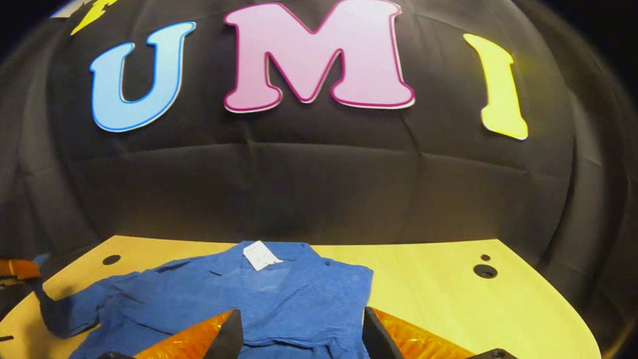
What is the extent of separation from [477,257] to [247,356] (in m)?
0.486

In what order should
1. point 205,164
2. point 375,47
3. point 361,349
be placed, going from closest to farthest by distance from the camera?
point 361,349
point 375,47
point 205,164

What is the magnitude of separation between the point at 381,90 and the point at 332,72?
0.094 metres

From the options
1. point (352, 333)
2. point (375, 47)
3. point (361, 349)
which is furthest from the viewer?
point (375, 47)

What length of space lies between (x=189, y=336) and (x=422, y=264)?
0.434 meters

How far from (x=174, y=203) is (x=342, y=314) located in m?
0.456

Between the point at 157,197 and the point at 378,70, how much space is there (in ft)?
1.866

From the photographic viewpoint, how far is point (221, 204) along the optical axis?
0.491 m

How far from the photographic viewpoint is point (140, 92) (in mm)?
403

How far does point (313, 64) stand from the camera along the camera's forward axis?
0.400m

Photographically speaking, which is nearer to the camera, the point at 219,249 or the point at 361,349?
the point at 361,349

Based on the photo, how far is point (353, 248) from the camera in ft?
1.614

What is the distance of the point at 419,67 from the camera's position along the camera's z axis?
38.9 cm

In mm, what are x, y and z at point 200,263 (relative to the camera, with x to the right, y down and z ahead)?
(-237, 182, 407)

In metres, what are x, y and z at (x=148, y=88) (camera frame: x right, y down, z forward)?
(-0.360, -0.252, 0.403)

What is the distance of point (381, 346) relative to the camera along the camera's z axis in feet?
0.300

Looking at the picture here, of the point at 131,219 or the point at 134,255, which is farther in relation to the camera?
the point at 131,219

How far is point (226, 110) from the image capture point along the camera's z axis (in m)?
0.428

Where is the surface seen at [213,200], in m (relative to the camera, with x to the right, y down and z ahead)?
(-0.229, 0.045, 0.487)

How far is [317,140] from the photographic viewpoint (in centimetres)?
44.6

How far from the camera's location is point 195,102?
1.382 ft

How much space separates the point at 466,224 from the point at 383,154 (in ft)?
0.963

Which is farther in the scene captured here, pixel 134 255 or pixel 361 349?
pixel 134 255
